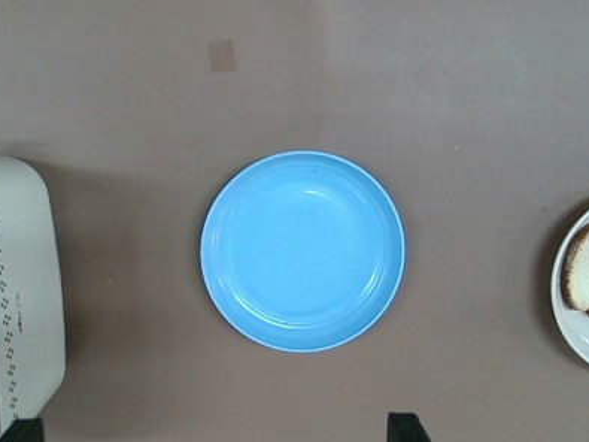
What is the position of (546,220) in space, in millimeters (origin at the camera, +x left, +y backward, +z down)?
(-256, -605, -1)

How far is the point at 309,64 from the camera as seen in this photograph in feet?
1.847

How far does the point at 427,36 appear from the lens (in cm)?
57.0

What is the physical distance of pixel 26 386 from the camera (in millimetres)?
458

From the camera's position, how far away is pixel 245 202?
22.30 inches

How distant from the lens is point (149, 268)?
1.889 feet

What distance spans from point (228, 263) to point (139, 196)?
4.38 inches

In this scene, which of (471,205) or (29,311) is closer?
(29,311)

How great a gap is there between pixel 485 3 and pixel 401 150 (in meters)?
0.163

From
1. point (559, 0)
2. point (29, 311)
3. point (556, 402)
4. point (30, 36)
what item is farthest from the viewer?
point (556, 402)

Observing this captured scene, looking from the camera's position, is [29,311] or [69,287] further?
[69,287]

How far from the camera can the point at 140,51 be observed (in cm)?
54.7

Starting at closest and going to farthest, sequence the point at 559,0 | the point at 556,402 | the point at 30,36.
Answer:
the point at 30,36
the point at 559,0
the point at 556,402

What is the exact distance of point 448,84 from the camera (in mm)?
578

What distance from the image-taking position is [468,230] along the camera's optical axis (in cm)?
60.0

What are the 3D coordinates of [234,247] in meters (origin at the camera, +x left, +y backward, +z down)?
(0.060, -0.574, 0.026)

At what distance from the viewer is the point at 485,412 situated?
2.058 ft

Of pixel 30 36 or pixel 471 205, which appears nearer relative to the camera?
pixel 30 36

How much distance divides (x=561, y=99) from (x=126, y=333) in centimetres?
49.8

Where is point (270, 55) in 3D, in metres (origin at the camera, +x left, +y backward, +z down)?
(0.024, -0.558, -0.160)

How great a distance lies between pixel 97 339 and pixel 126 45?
29.5 centimetres

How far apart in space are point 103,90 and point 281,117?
0.175m

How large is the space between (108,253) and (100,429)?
18.7 centimetres
